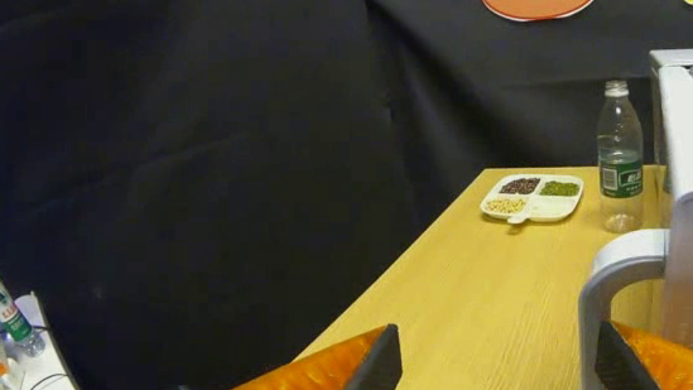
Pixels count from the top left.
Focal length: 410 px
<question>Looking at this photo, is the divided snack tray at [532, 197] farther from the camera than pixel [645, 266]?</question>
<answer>Yes</answer>
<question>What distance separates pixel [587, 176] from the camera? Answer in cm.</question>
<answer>59.9 cm from the camera.</answer>
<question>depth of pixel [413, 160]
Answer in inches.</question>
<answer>I'd estimate 35.6 in.</answer>
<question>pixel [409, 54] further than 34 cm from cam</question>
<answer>Yes</answer>
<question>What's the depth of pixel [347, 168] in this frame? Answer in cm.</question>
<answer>Approximately 85.7 cm.</answer>
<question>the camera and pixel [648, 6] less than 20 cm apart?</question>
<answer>No</answer>
